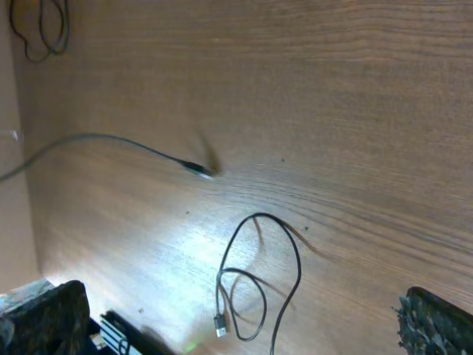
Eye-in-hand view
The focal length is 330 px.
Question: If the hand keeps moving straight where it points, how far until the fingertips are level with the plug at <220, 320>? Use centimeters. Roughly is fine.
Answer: 27 cm

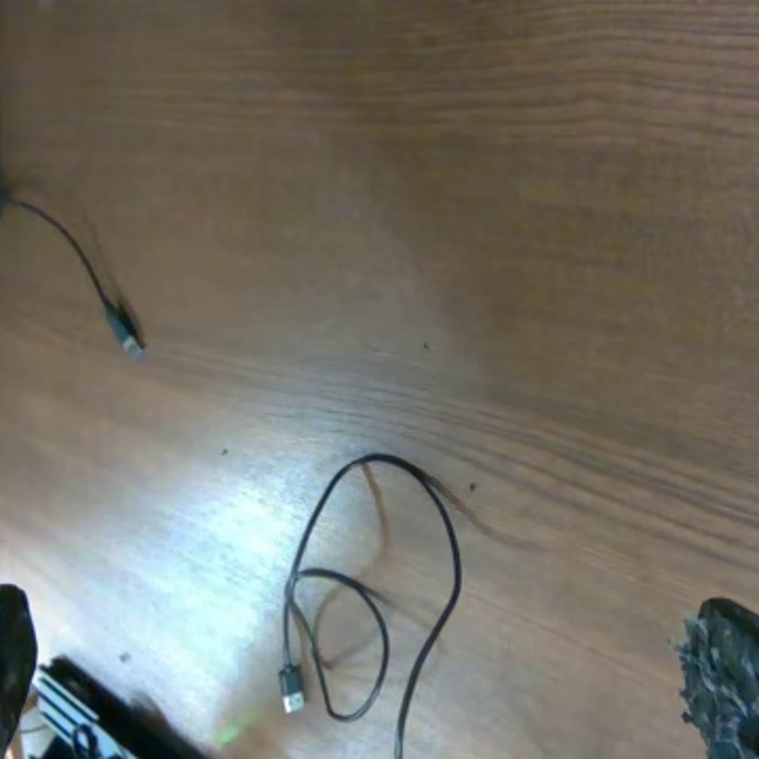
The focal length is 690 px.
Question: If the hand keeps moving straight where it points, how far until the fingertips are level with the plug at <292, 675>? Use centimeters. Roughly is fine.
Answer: 26 cm

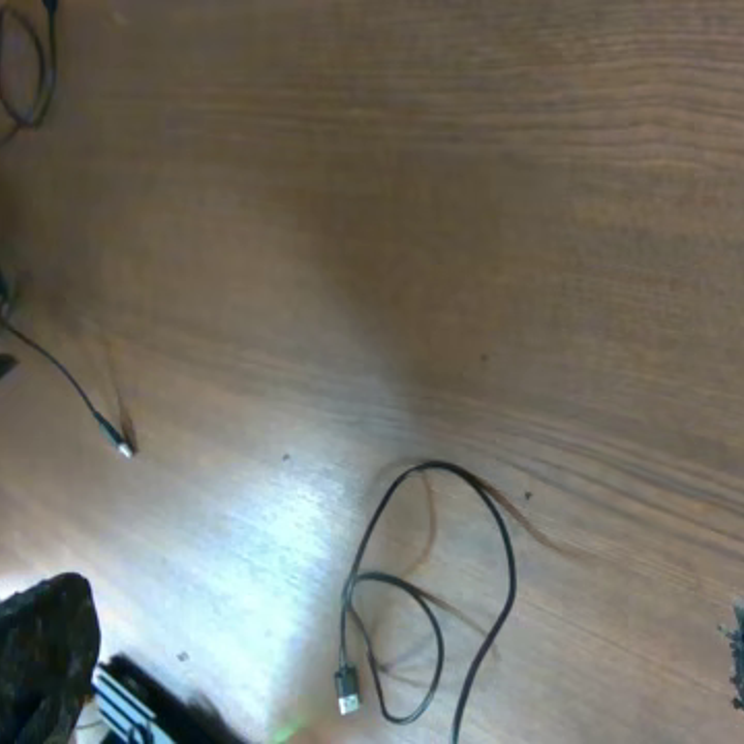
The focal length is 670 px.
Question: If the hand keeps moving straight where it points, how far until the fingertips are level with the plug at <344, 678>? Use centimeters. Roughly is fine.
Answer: 26 cm

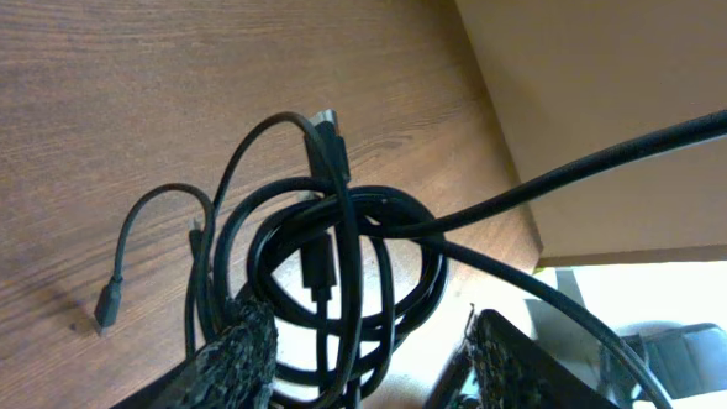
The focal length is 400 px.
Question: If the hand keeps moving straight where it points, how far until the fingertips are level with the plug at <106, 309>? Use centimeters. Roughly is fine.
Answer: 13 cm

